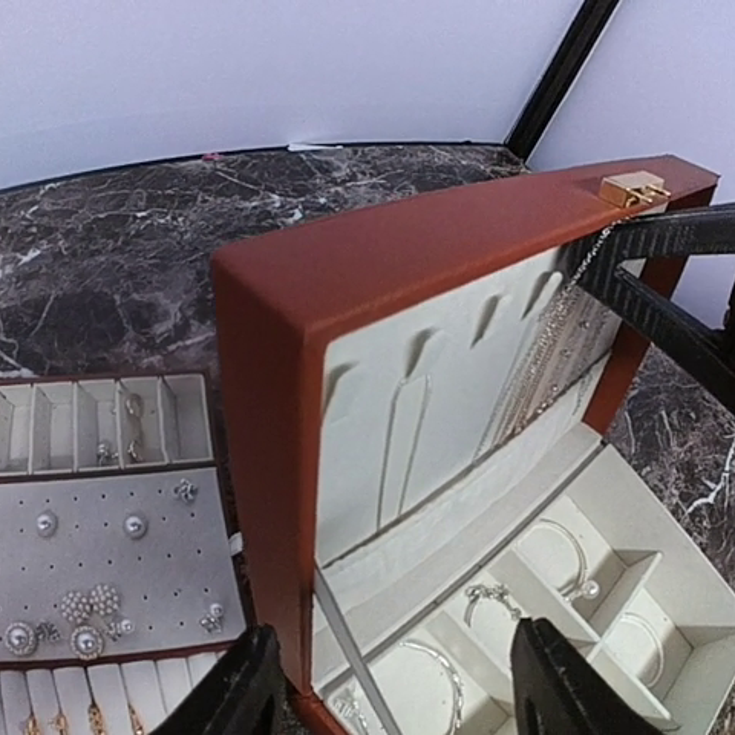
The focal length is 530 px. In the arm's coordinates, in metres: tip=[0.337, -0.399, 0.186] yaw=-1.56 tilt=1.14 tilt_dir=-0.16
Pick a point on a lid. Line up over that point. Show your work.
Lid: pixel (316, 345)
Going straight down, the gripper lands at: (302, 686)
Error right in the image: about -0.028 m (measured in the arm's xy plane; from this camera angle, the point appears right of the landing spot)
Error up in the image: about 0.033 m
Image right, in the arm's axes = (cos(yaw), sin(yaw)) = (cos(-1.56), sin(-1.56)) = (0.011, -1.000)
Image up, in the arm's axes = (-sin(yaw), cos(yaw)) = (1.000, 0.011)
Move = error right * image right + error up * image up = -0.028 * (0.011, -1.000) + 0.033 * (1.000, 0.011) = (0.033, 0.028) m
Target = tip + move = (0.337, -0.399) + (0.033, 0.028) = (0.370, -0.371) m
Distance to move = sqrt(0.033^2 + 0.028^2) = 0.043 m
Lined up already (within 0.02 m)? 0.043 >= 0.02, so no
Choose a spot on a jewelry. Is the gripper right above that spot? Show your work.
Jewelry: pixel (496, 596)
Going straight down, the gripper lands at: (302, 686)
Error right in the image: about 0.121 m
Error up in the image: about 0.060 m
Image right, in the arm's axes = (cos(yaw), sin(yaw)) = (cos(-1.56), sin(-1.56)) = (0.011, -1.000)
Image up, in the arm's axes = (-sin(yaw), cos(yaw)) = (1.000, 0.011)
Move = error right * image right + error up * image up = 0.121 * (0.011, -1.000) + 0.060 * (1.000, 0.011) = (0.061, -0.120) m
Target = tip + move = (0.337, -0.399) + (0.061, -0.120) = (0.398, -0.519) m
Distance to move = sqrt(0.061^2 + (-0.120)^2) = 0.135 m
Lined up (within 0.02 m)? 0.135 >= 0.02, so no
